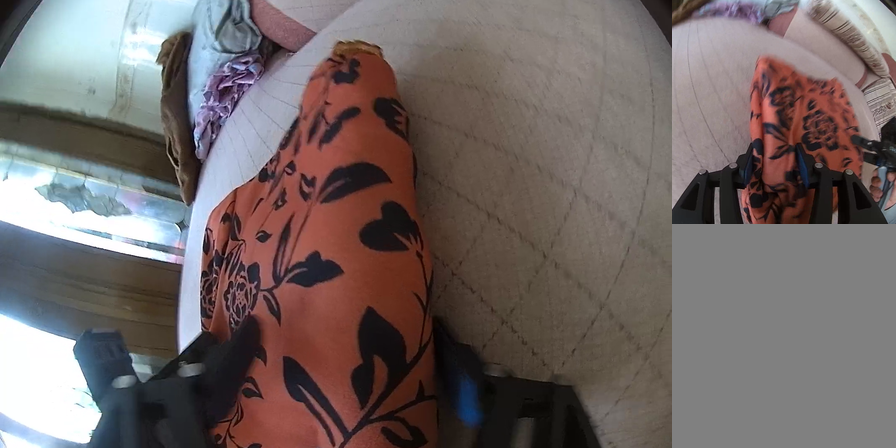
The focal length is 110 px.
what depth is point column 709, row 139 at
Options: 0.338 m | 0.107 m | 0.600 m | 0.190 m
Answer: 0.107 m
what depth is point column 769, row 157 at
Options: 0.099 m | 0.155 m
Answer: 0.099 m
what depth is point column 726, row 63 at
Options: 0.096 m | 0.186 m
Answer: 0.186 m
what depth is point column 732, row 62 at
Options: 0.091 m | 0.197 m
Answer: 0.197 m
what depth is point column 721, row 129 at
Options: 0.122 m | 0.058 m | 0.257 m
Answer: 0.122 m
